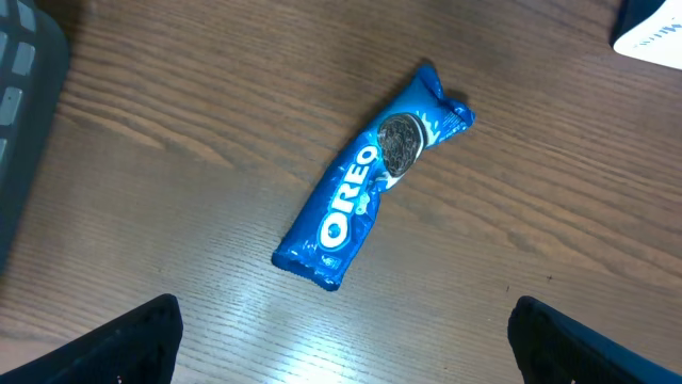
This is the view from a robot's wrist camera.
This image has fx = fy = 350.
The lateral shift required before the jaws line up with the blue Oreo biscuit wrapper seen at (424, 117) is 61 millimetres to the right.
The distance between the lens and the blue Oreo biscuit wrapper seen at (424, 117) is 261 millimetres.
